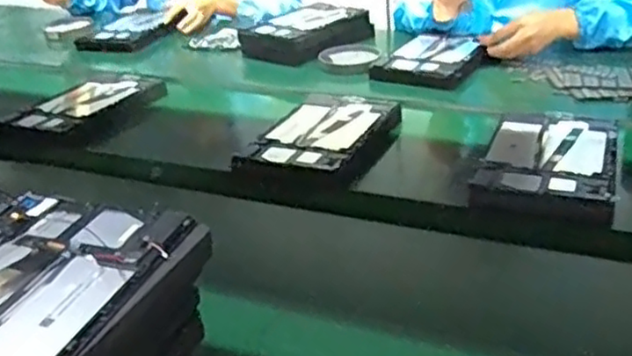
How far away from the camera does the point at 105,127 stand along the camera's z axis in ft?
3.836

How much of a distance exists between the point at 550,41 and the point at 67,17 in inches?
50.99

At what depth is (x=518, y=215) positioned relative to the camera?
2.466ft

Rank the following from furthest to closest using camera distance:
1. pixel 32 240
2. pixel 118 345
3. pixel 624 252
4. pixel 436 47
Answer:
pixel 436 47 → pixel 624 252 → pixel 32 240 → pixel 118 345

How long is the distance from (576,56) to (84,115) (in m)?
0.890

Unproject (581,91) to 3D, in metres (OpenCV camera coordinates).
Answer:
(0.434, -0.141, 1.065)

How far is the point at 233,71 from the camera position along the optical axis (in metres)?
1.394

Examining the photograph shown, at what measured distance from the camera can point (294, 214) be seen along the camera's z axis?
0.777 m

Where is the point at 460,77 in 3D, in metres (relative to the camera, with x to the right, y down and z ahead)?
(0.260, -0.181, 1.182)

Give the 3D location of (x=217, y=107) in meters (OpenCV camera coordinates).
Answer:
(-0.207, -0.148, 1.390)

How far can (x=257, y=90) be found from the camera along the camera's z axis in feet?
4.428

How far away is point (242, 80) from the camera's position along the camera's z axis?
138.9 centimetres

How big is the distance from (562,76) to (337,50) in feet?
1.393

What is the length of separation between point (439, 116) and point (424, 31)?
0.208m

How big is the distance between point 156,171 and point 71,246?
46.8 centimetres

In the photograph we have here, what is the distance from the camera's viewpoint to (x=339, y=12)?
145.9cm

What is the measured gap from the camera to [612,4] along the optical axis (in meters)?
1.264

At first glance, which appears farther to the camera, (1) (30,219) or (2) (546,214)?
(2) (546,214)

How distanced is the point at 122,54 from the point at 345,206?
999 mm

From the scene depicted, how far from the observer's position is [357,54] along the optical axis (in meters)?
1.266

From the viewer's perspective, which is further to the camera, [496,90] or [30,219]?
[496,90]

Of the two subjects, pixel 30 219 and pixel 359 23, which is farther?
pixel 359 23

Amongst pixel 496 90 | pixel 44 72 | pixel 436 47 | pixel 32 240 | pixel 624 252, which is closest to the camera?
pixel 32 240
